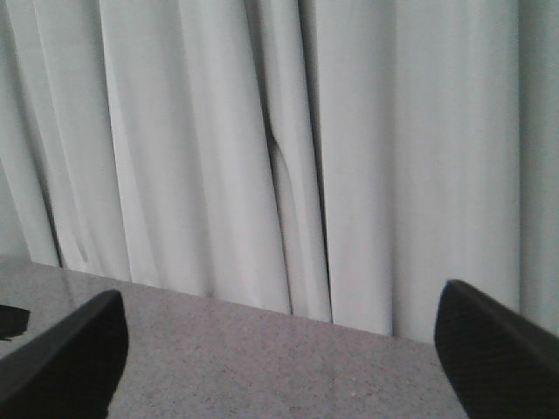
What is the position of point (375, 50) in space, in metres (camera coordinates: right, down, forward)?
(0.118, -0.192, 0.550)

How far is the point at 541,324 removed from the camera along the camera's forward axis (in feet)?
1.845

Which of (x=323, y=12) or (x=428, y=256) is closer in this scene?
(x=323, y=12)

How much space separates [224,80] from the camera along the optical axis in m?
0.637

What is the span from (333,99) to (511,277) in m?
0.323

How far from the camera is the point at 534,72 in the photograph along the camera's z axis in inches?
19.30

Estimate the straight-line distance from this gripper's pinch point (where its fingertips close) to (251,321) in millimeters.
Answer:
621

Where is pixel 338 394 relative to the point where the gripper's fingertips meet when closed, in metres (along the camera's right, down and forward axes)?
(0.069, 0.212, 0.422)

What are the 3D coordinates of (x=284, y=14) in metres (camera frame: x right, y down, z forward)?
(0.002, -0.251, 0.579)

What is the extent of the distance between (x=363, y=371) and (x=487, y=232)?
0.242 metres

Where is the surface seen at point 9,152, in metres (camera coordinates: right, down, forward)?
(-0.598, -0.105, 0.942)

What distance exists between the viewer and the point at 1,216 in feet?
3.430

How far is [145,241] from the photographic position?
82.8 centimetres

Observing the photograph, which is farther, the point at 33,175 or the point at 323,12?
the point at 33,175

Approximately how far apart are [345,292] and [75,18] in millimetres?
646

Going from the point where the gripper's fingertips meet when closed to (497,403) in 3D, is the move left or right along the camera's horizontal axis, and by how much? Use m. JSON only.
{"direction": "right", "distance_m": 0.044}

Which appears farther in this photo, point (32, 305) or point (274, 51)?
point (32, 305)

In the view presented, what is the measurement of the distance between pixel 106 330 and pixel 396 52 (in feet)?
1.792

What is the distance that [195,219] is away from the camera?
78.0cm

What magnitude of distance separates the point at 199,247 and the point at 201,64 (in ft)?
1.070

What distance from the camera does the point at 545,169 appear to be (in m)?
0.511

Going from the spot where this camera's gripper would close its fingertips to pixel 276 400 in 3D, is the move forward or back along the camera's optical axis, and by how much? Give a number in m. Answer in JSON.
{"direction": "forward", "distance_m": 0.423}

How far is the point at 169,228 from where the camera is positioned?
78.5 centimetres

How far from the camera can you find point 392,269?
641 millimetres

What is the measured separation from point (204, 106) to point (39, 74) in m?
0.363

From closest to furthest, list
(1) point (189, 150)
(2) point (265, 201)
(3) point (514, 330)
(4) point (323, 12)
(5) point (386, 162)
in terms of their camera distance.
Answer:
(3) point (514, 330), (4) point (323, 12), (5) point (386, 162), (2) point (265, 201), (1) point (189, 150)

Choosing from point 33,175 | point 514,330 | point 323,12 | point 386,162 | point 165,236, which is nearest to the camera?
point 514,330
